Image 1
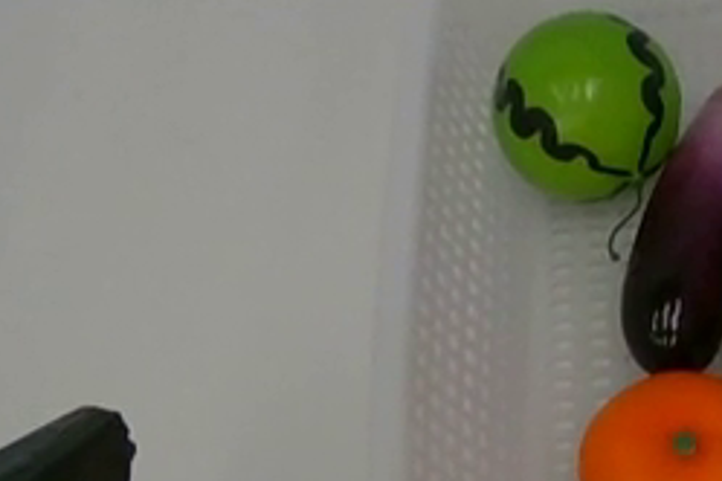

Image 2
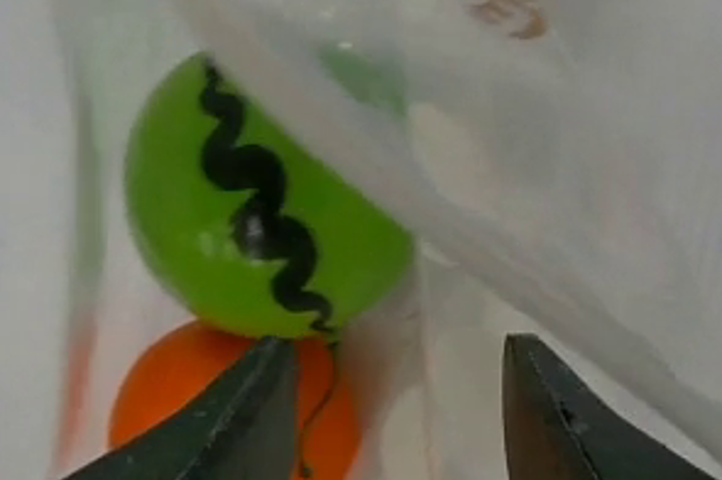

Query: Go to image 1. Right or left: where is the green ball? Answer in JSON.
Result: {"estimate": "right"}
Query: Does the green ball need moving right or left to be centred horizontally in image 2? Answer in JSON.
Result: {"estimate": "right"}
